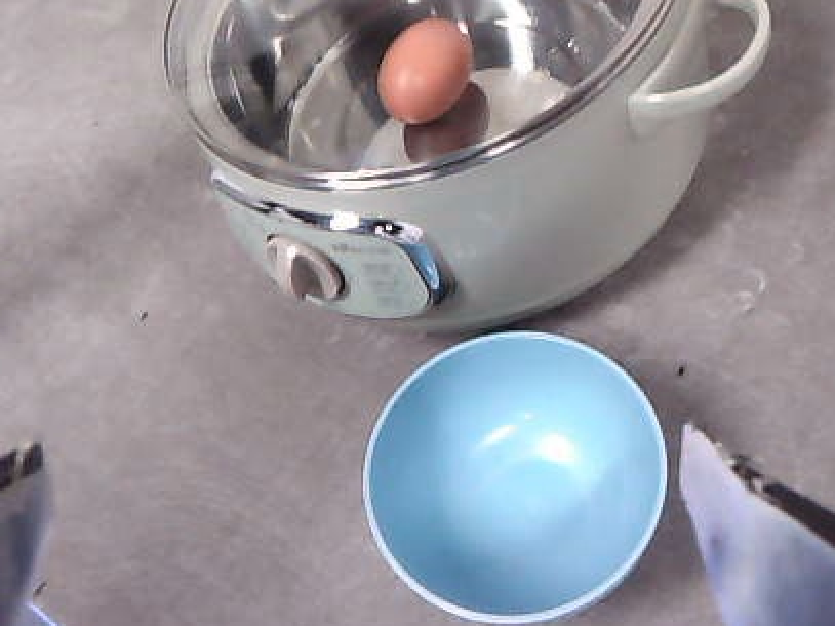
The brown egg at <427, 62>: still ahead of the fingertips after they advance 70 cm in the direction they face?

no

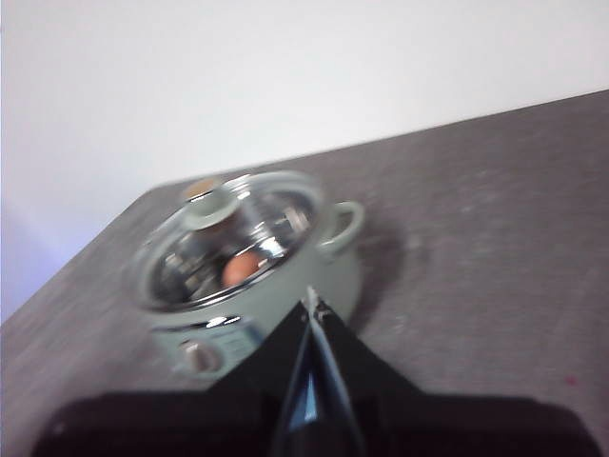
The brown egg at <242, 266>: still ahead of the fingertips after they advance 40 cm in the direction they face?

no

